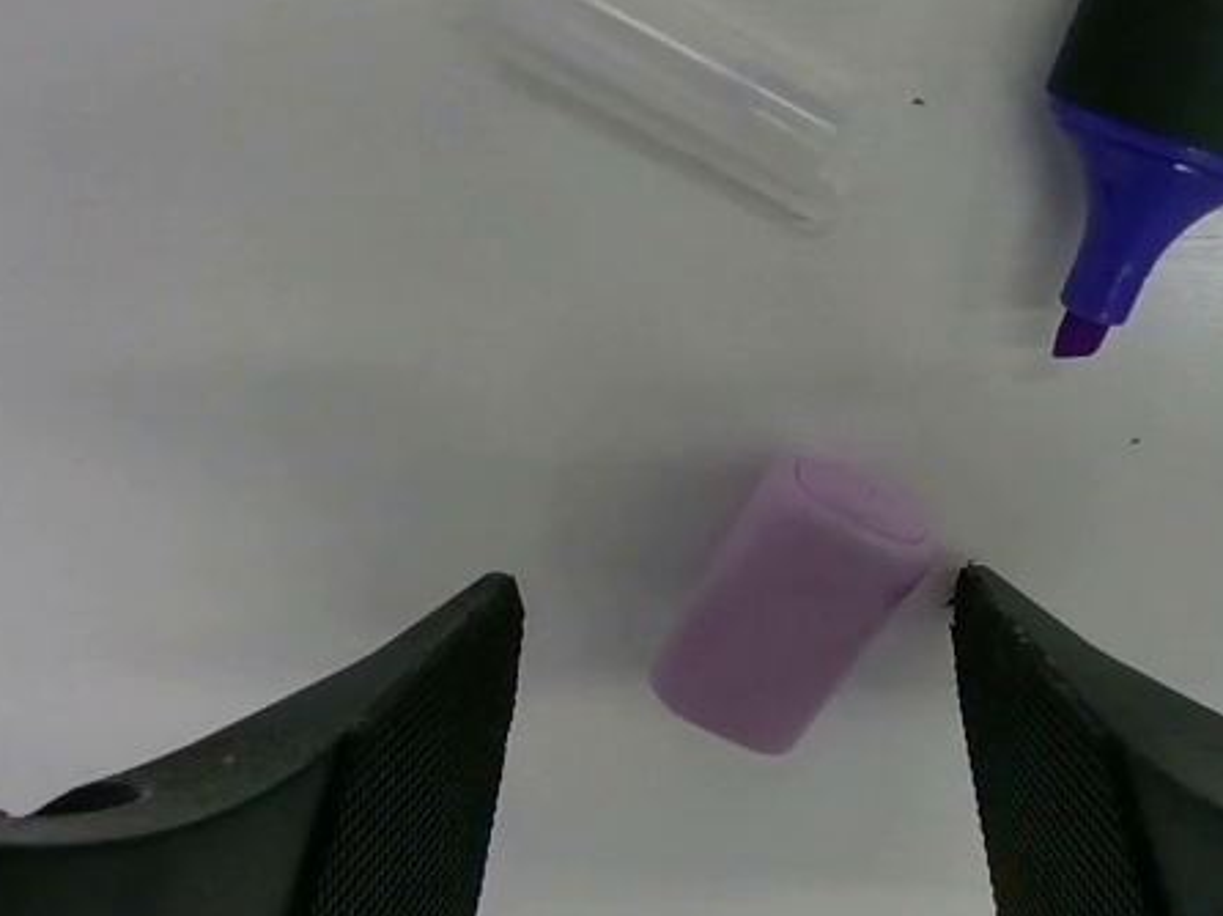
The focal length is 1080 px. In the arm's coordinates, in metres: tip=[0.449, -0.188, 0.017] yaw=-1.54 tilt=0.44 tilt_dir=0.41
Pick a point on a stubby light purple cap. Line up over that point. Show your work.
Stubby light purple cap: pixel (826, 547)
Going straight down, the gripper lands at: (729, 596)
Error right in the image ≈ 0.014 m
Error up in the image ≈ 0.015 m
Image right, in the arm's axes = (cos(yaw), sin(yaw)) = (cos(-1.54), sin(-1.54)) = (0.031, -1.000)
Image up, in the arm's axes = (-sin(yaw), cos(yaw)) = (1.000, 0.031)
Move = error right · image right + error up · image up = 0.014 · (0.031, -1.000) + 0.015 · (1.000, 0.031) = (0.015, -0.014) m
Target = tip + move = (0.449, -0.188) + (0.015, -0.014) = (0.464, -0.202) m
Distance to move = √(0.015² + (-0.014)²) = 0.021 m
Lined up already (within 0.02 m)? 0.021 ≥ 0.02, so no
